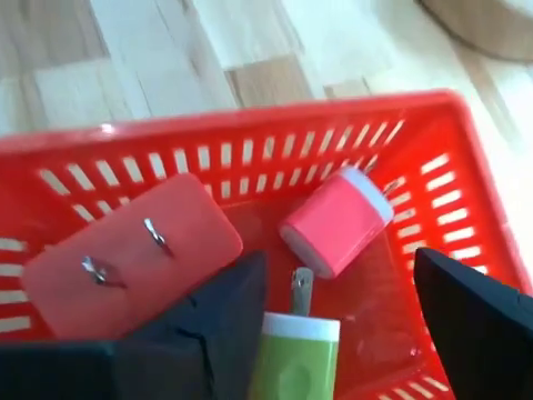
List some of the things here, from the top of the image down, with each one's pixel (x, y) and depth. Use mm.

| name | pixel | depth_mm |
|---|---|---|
| pink cylinder | [347, 211] | 133 |
| red rectangular block | [128, 266] | 86 |

